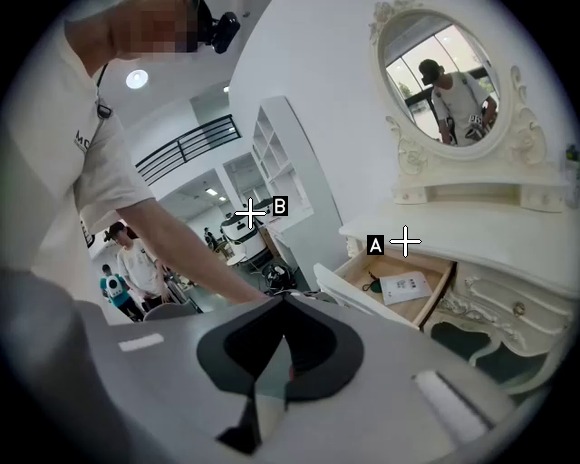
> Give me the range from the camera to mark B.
2.86 m
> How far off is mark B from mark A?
2.81 m
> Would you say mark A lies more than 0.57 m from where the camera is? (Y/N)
N
